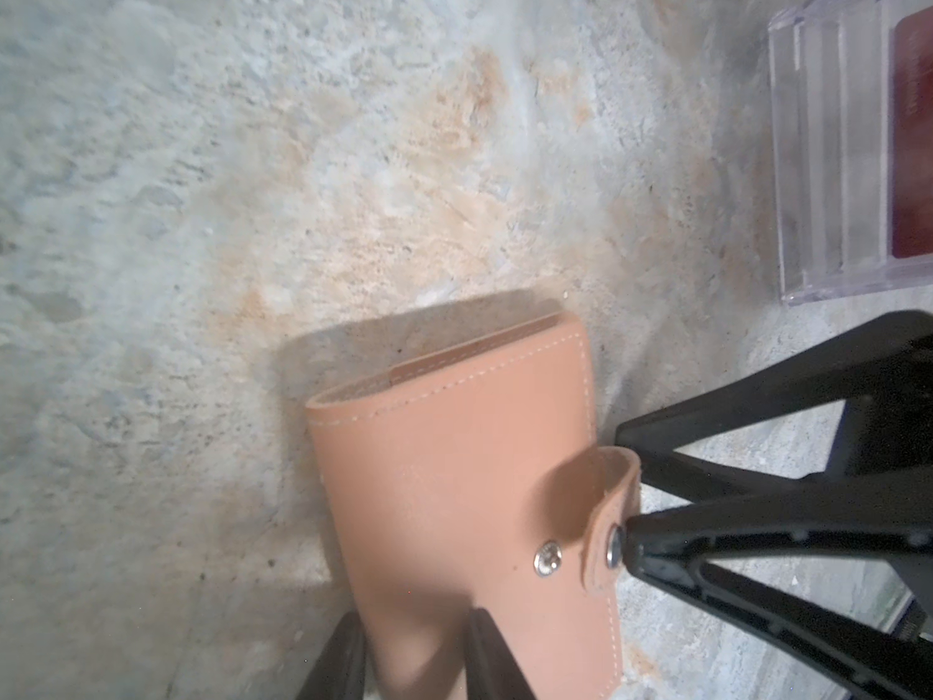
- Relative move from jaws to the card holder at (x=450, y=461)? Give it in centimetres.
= right 0.8, up 3.7, forward 0.9
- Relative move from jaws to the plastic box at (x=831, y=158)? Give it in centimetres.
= right 17.4, up 9.0, forward 12.9
